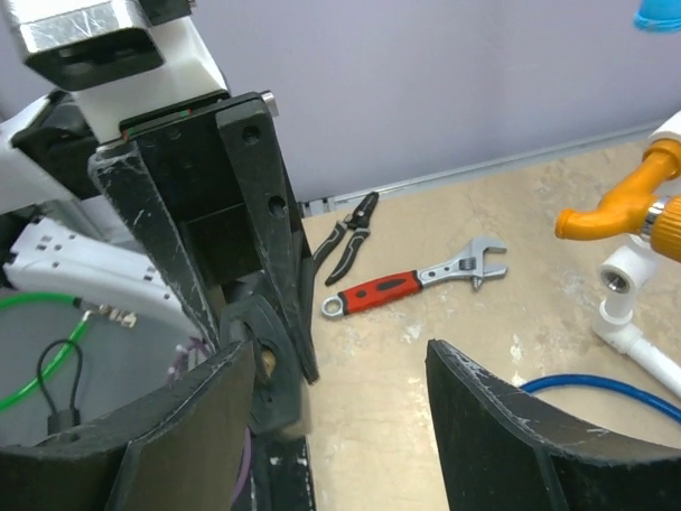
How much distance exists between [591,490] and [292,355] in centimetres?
15.3

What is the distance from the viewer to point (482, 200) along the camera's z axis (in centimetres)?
71.3

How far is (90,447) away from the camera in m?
0.063

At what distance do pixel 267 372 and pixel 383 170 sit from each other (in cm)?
64.2

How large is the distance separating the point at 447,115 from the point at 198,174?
591 millimetres

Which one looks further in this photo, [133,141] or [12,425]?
[12,425]

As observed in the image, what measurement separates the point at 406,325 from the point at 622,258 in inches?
10.27

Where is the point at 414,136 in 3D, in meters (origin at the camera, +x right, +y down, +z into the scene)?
(0.115, -0.184, 0.755)

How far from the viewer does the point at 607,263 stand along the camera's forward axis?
438 millimetres

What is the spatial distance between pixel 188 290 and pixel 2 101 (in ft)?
1.819

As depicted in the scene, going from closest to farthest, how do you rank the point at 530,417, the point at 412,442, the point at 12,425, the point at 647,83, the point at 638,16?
1. the point at 530,417
2. the point at 638,16
3. the point at 412,442
4. the point at 12,425
5. the point at 647,83

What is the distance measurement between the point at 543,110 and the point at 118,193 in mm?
716

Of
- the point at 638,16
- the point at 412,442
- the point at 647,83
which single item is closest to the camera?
the point at 638,16

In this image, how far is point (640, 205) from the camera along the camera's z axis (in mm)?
291

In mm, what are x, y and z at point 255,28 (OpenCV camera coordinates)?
(-103, -276, 597)

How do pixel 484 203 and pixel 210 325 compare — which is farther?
pixel 484 203

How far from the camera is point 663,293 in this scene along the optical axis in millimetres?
578

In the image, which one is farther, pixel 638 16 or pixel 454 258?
pixel 454 258

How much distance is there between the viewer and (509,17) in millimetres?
634

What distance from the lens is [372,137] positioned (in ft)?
2.448

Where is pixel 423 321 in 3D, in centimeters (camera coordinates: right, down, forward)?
(10.4, 8.2, 60.9)

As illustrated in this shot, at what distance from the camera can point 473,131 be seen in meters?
0.767

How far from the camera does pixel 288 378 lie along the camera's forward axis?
189 millimetres
